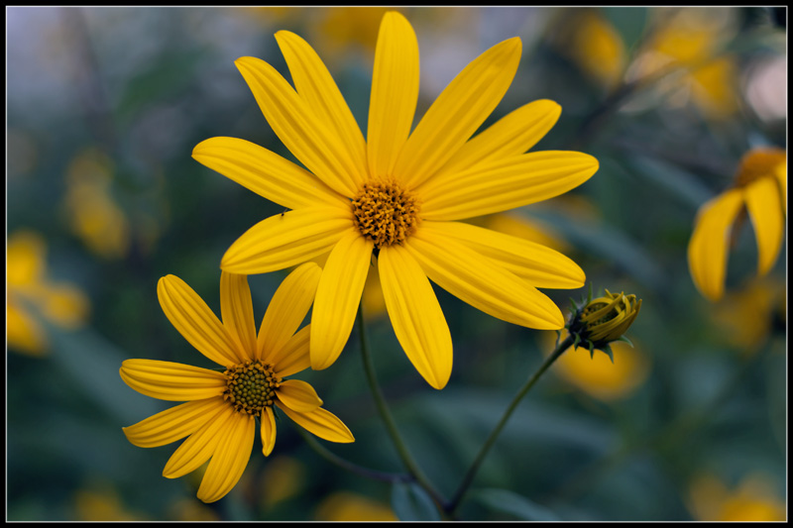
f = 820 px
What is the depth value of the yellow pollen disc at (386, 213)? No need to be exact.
16 cm.
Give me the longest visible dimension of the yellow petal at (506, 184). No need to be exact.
4 cm.
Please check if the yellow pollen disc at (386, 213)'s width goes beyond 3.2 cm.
No.
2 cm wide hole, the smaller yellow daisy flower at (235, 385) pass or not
No.
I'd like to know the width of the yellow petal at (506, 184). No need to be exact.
1 cm.
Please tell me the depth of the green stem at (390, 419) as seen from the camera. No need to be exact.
16 cm.
